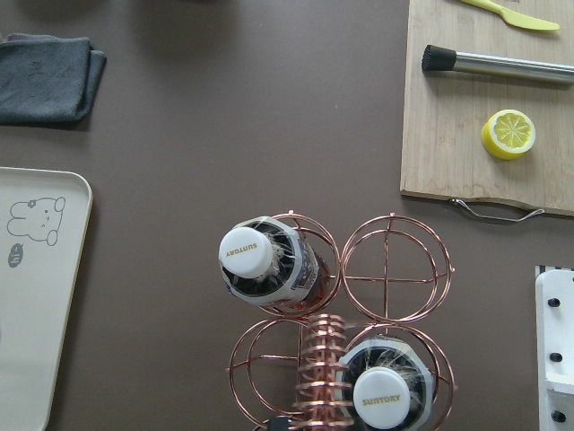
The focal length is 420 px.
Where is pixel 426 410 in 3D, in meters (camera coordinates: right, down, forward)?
(0.096, 0.133, 0.287)

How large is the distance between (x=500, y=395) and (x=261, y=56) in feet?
1.673

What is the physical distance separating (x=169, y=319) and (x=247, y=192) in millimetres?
174

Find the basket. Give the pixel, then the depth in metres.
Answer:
(387, 272), 0.495 metres

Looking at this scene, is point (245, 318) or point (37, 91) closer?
point (245, 318)

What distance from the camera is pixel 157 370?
0.458 m

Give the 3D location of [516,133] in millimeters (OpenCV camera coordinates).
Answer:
(283, -105, 516)

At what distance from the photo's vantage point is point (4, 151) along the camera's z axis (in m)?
0.520

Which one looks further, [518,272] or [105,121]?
[105,121]

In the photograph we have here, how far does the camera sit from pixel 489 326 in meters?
0.482

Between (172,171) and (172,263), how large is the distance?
4.53 inches

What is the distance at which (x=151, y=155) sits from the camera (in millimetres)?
525

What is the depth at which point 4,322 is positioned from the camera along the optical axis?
0.465 metres

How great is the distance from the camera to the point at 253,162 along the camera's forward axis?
0.527m

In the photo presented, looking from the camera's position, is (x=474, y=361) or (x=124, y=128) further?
(x=124, y=128)

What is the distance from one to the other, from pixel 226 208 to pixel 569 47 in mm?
530

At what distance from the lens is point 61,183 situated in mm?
509

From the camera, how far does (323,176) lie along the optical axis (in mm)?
524
